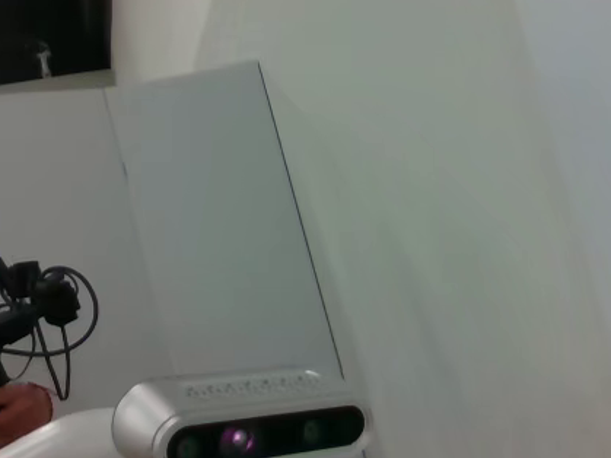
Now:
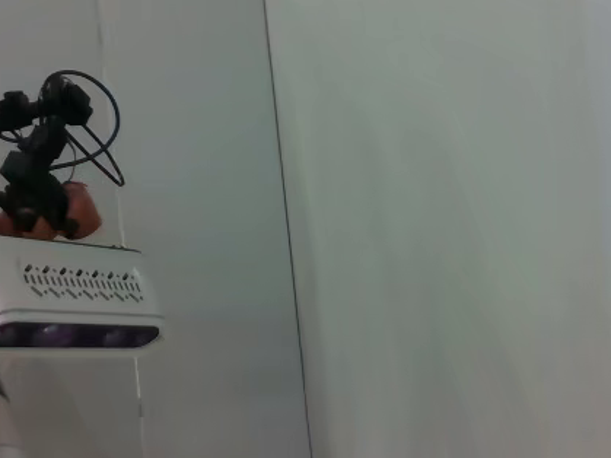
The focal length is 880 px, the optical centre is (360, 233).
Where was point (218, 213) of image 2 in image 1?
[258, 316]
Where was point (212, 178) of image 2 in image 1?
[247, 284]
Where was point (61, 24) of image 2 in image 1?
[88, 167]
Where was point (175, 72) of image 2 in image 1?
[198, 191]
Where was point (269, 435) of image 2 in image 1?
out of view
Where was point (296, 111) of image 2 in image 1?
[315, 209]
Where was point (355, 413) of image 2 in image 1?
out of view
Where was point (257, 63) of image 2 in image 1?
[272, 169]
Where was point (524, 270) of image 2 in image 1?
[546, 338]
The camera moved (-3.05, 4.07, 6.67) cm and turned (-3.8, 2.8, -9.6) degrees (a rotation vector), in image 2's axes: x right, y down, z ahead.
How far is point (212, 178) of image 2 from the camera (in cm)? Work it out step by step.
Same point in image 1: (247, 284)
Lens distortion: small
With the camera's turn undone = (247, 284) rotated by (3.8, -2.8, 9.6) degrees = (201, 203)
Shift in y = 203 − 178 = 25 px
Pixels from centre = 203 − 233 = -30 px
Depth = (focal length × move down − pixels from centre × move ahead) ÷ shift = (880 × 4.07 − (-30) × 6.67) ÷ 25 = (3581.6 − (-200.1)) ÷ 25 = 3781.7 ÷ 25 = 151.3 cm
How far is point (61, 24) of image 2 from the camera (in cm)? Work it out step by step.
Same point in image 1: (88, 167)
Lens distortion: small
With the camera's turn undone = (88, 167) rotated by (3.8, -2.8, 9.6) degrees = (58, 57)
Shift in y = 57 − 24 = 33 px
Pixels from centre = 57 − 233 = -176 px
Depth = (focal length × move down − pixels from centre × move ahead) ÷ shift = (880 × 4.07 − (-176) × 6.67) ÷ 33 = (3581.6 − (-1173.92)) ÷ 33 = 4755.52 ÷ 33 = 144.1 cm
